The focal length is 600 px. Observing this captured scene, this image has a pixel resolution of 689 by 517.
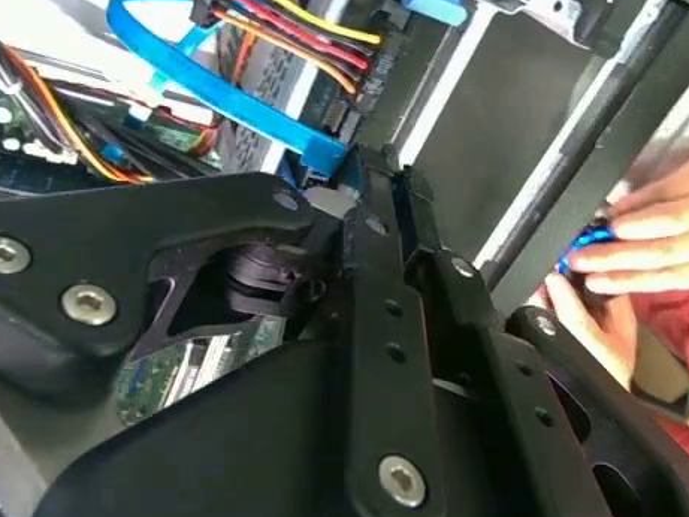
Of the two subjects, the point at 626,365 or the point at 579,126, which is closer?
the point at 579,126

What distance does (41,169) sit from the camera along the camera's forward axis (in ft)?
0.947

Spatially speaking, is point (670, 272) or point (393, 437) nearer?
point (393, 437)

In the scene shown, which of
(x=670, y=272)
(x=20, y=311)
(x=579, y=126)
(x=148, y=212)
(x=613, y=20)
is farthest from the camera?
(x=670, y=272)

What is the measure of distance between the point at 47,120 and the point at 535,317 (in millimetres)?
208

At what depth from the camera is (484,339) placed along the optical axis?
9.7 centimetres

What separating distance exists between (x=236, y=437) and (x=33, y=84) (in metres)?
0.209

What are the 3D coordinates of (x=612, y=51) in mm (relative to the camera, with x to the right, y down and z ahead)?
(75, -58, 162)

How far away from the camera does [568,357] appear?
111 millimetres

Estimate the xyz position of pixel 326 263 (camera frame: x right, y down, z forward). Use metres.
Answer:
(-0.003, 0.001, 0.115)

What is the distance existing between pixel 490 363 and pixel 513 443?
15mm

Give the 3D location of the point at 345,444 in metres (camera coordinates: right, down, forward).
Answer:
(0.000, 0.020, 0.066)

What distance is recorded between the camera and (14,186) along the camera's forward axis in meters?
0.278

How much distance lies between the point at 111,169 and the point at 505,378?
23.0cm

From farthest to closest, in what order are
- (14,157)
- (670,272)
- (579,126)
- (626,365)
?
(626,365) → (670,272) → (14,157) → (579,126)

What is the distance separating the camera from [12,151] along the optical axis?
284mm

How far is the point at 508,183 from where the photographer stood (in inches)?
8.67

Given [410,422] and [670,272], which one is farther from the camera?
[670,272]

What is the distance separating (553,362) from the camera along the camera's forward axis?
4.38 inches

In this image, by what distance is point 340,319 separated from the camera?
90 mm

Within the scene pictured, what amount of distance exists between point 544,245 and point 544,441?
132 millimetres

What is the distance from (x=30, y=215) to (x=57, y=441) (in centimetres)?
2.9

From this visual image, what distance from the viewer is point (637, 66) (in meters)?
0.168
